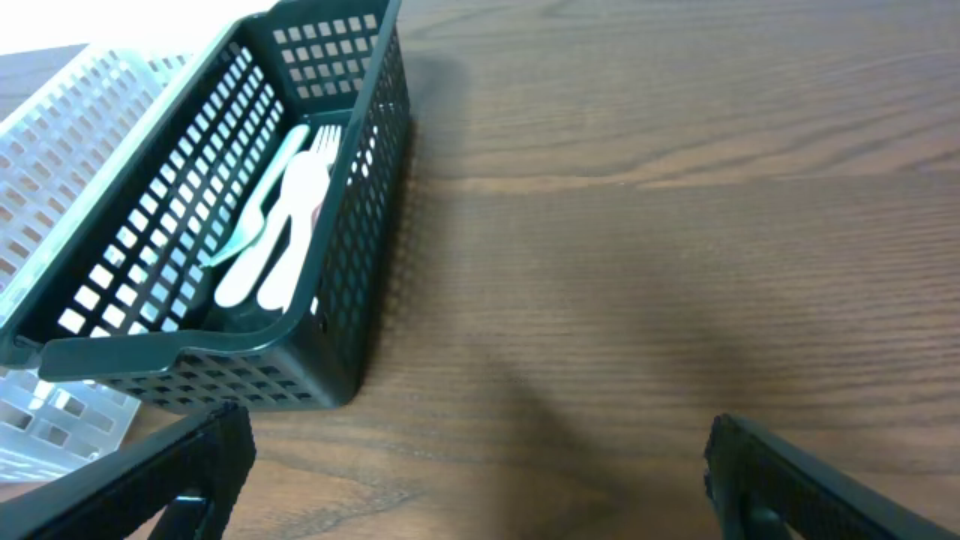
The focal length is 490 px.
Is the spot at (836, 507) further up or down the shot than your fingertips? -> Down
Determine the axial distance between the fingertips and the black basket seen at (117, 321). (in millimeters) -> 127 mm
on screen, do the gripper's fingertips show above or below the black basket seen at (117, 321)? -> Below
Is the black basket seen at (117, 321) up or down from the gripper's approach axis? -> Down
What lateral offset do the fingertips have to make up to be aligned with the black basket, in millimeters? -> Left: 173 mm
